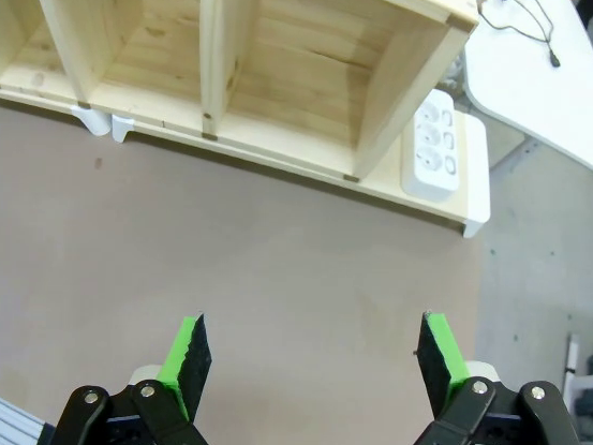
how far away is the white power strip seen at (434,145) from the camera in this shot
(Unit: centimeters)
50.4 centimeters

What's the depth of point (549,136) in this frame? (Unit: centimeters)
72.5 centimeters

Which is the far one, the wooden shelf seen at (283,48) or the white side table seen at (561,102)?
the white side table

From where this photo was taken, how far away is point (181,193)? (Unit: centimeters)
50.7 centimeters

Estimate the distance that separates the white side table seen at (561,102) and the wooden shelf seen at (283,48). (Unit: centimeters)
73.4 centimeters

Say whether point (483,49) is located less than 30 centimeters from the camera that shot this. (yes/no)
no

